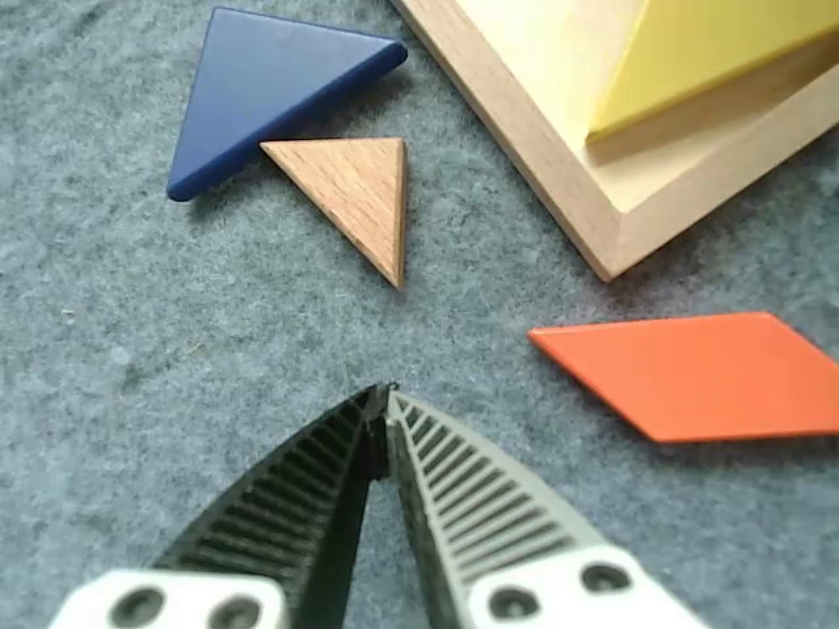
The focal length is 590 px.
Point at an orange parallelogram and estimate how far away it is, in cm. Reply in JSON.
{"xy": [695, 374], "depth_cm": 11.9}
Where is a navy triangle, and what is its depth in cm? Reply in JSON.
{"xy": [269, 84], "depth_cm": 13.7}
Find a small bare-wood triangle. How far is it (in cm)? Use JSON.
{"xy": [346, 190], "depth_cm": 13.3}
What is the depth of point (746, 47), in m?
0.123
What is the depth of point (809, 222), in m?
0.128
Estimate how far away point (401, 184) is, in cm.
13.3
